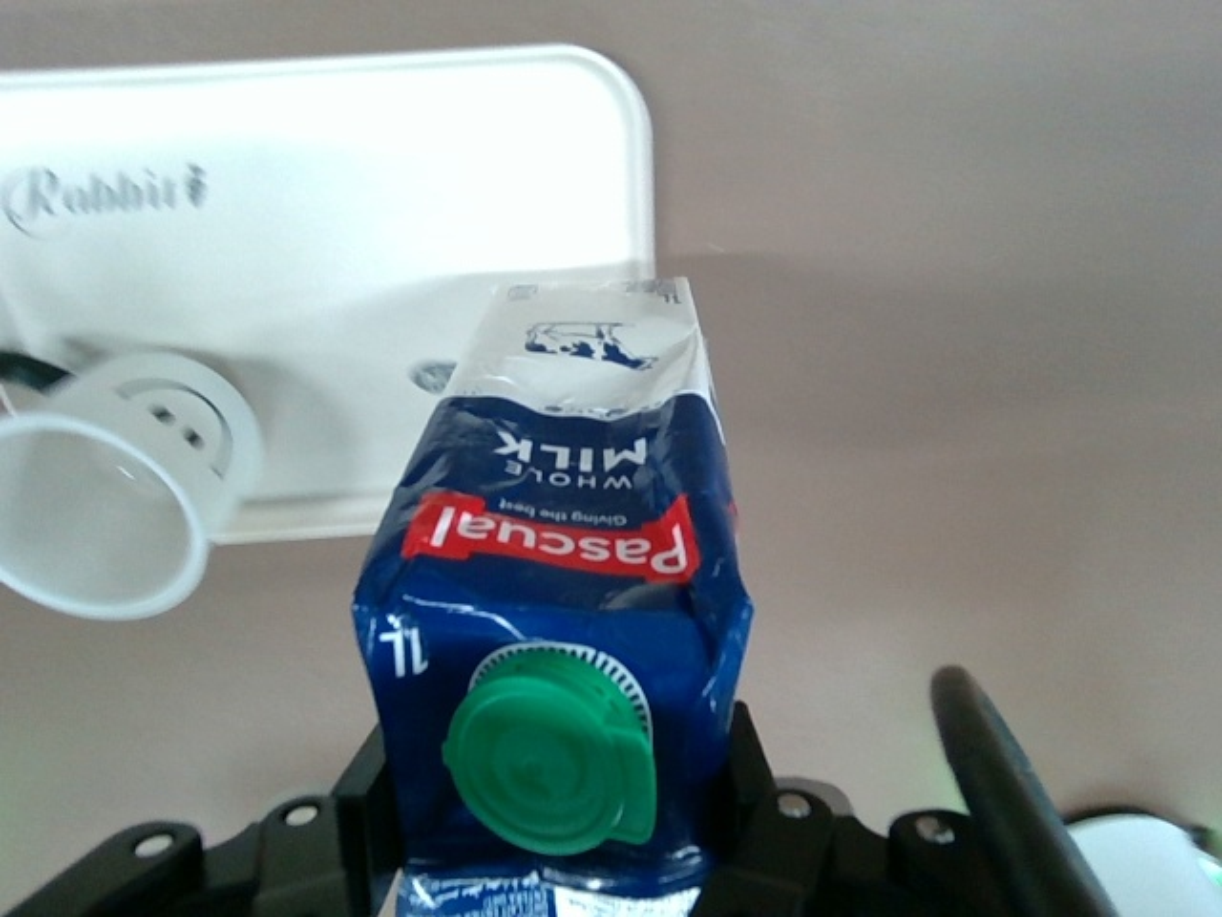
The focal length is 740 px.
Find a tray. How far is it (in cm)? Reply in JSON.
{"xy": [308, 228], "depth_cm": 32.6}
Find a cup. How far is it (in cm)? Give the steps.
Position in the image: (107, 516)
Opposite edges: (130, 354), (130, 618)
Span in pixels = 618 - 354 = 264 px
Real span ≈ 11.9 cm
Depth = focal length * real span / span in pixels = 740 * 11.9 / 264 = 33.4 cm
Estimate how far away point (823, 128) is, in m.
0.32
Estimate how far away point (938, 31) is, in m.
0.31
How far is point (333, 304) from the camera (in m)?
0.34
